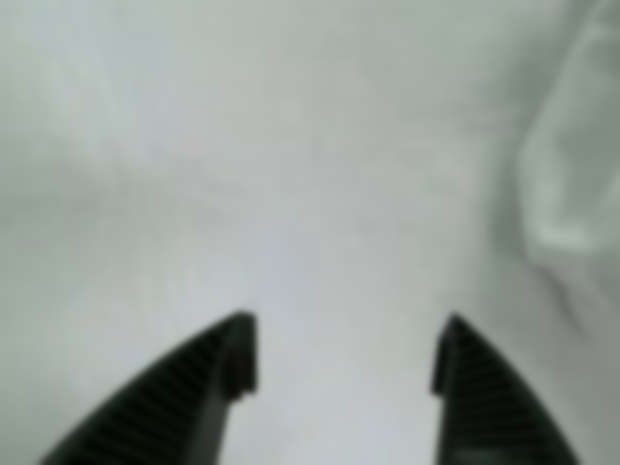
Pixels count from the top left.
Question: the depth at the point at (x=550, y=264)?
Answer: 223 mm.

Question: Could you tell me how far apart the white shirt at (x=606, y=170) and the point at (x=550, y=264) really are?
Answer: 41 mm.

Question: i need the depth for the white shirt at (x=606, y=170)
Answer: 215 mm.

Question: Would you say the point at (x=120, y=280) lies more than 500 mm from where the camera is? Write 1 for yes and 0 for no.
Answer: 0

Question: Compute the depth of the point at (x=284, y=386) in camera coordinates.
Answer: 237 mm.

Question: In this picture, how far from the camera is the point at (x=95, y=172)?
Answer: 226 mm.

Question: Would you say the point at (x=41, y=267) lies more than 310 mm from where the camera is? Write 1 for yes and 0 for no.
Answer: 0

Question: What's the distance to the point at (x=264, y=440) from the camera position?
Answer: 242 mm.

